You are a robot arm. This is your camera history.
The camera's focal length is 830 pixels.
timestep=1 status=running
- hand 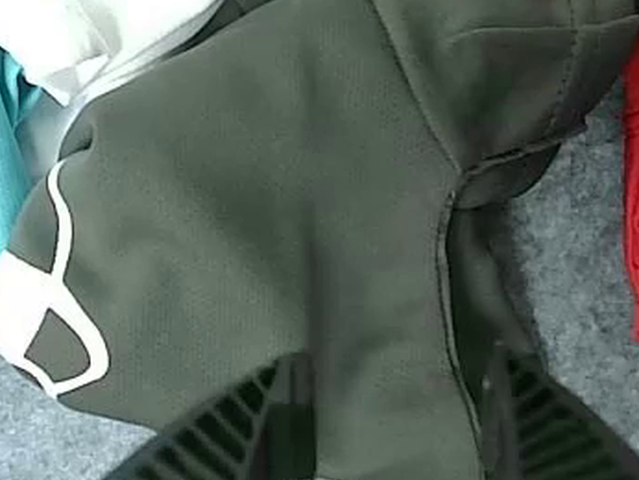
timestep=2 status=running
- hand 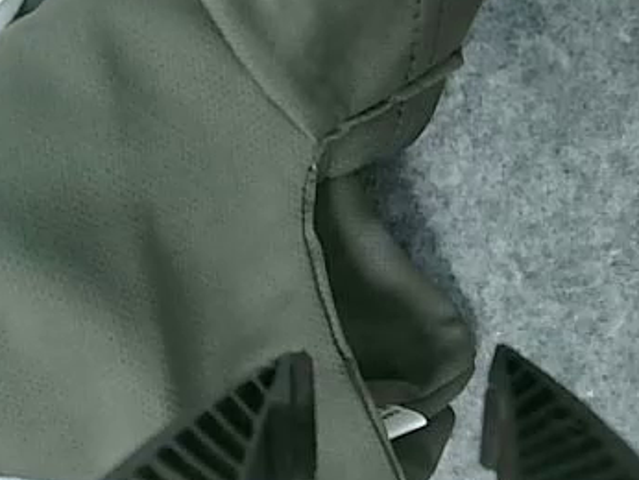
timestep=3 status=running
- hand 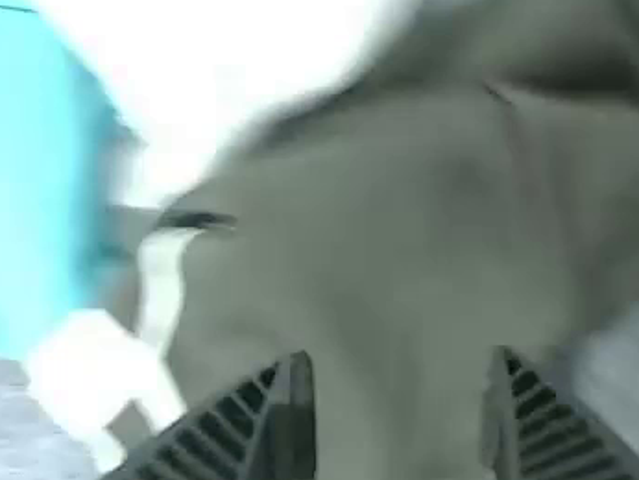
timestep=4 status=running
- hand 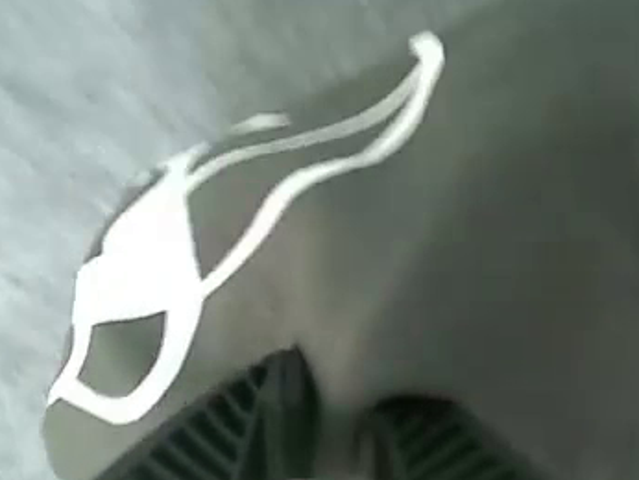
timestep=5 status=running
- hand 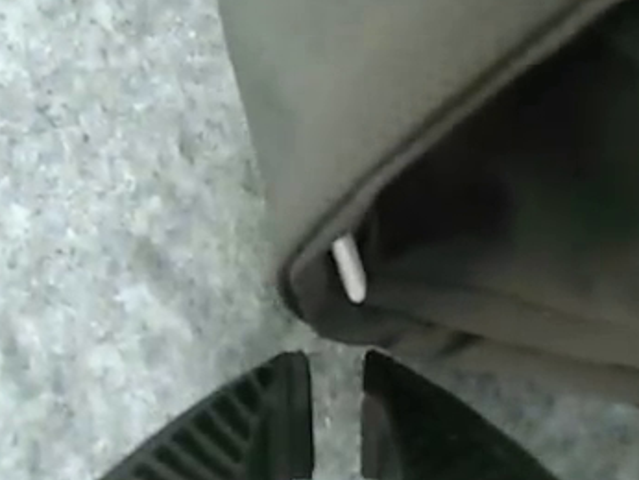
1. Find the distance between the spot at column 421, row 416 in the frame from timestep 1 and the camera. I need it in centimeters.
19.6
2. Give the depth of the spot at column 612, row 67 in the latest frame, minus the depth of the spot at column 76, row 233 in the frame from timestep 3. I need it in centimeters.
-10.0
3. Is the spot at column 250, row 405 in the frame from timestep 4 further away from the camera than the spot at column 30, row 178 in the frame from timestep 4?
no
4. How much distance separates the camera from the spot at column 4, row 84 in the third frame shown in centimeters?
20.0
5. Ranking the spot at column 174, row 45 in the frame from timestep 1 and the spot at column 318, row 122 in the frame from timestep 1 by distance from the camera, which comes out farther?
spot at column 174, row 45 in the frame from timestep 1
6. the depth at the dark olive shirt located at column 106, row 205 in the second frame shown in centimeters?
16.5
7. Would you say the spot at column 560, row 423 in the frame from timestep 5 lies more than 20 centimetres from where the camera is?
no
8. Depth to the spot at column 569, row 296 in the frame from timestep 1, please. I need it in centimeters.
24.6
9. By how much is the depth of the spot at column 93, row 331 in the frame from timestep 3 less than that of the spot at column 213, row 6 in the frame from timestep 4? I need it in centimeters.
4.9
